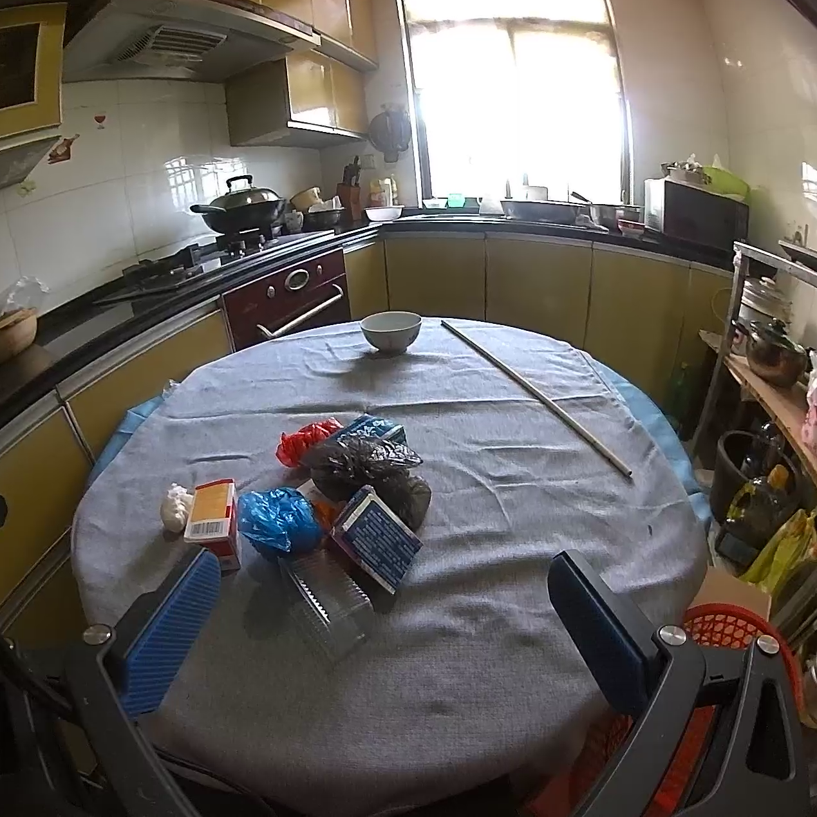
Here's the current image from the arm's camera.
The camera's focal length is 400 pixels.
Query: At what distance from the camera does the blue carton at (369, 533) appear?
Result: 30.3 cm
Query: Measure the blue carton at (369, 533) for me, longest side.
Result: 7.3 cm
